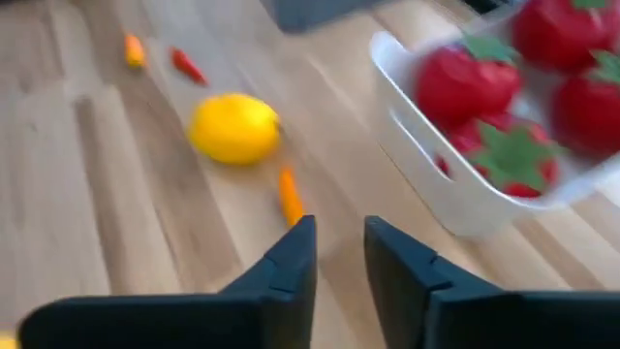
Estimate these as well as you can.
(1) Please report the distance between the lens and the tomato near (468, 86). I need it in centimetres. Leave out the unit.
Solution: 20.1
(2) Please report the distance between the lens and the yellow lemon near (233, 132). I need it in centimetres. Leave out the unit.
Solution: 22.5
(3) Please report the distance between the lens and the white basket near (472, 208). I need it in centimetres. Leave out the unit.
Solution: 17.6
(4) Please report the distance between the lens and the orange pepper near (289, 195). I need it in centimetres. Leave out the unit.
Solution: 23.0
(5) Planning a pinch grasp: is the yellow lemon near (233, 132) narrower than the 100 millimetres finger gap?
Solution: Yes
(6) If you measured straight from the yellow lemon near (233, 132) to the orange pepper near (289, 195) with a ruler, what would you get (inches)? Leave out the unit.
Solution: 2.4
